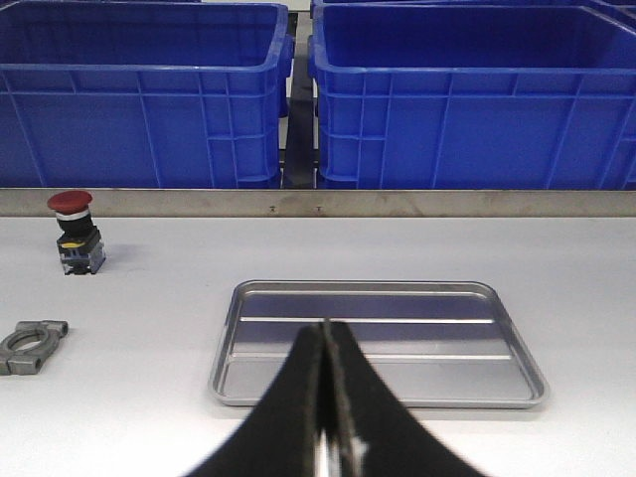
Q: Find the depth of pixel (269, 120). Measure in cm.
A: 52.5 centimetres
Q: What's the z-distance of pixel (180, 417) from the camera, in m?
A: 0.321 metres
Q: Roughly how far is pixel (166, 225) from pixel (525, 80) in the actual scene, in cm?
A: 41.2 centimetres
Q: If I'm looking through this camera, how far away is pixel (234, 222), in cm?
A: 56.2 centimetres
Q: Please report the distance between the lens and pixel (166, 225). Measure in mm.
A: 560 millimetres
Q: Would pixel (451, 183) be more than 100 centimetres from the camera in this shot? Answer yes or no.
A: No
